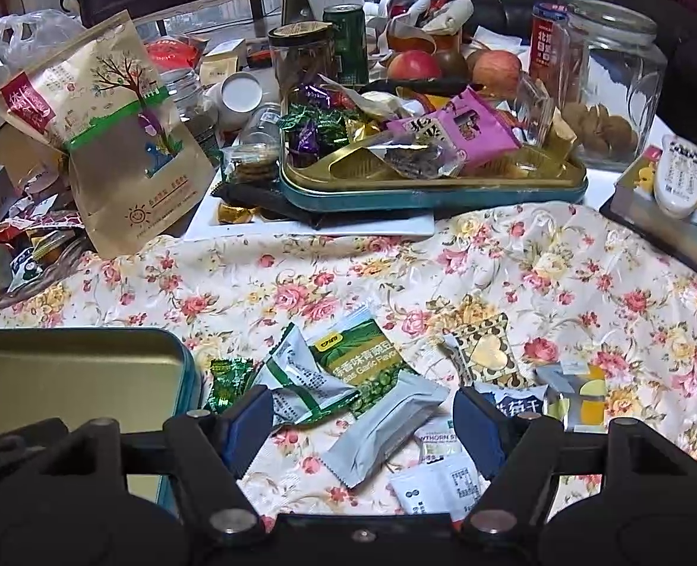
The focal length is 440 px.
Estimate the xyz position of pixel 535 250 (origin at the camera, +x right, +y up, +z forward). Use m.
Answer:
(0.160, 0.028, 0.355)

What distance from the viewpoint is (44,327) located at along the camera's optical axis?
34.5 centimetres

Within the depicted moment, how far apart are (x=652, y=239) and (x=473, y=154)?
200mm

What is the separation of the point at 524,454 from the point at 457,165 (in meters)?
0.31

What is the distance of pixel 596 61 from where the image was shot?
0.38m

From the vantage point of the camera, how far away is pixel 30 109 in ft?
1.05

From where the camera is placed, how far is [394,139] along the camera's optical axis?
1.169ft

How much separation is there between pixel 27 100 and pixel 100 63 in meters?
0.09

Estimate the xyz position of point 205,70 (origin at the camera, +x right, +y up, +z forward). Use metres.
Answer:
(-0.209, 0.307, 0.567)

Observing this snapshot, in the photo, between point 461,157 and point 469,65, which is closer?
point 461,157

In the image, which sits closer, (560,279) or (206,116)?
(560,279)

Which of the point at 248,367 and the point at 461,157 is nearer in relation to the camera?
the point at 248,367

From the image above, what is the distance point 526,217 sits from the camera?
0.36m

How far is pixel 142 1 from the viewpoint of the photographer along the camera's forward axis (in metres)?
1.75

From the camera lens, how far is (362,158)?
382mm

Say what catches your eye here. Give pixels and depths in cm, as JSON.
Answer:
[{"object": "green can", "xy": [350, 43], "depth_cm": 53.3}, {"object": "brown paper bag", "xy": [130, 145], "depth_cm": 38.1}, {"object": "gold heart-patterned packet", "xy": [485, 350], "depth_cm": 27.9}, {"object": "plain silver packet", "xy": [385, 432], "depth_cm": 24.5}, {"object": "teal tin", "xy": [431, 186], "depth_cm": 36.7}, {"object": "green candy", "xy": [227, 383], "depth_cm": 28.7}]

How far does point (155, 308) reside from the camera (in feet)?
1.18

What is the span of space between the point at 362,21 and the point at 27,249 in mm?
502
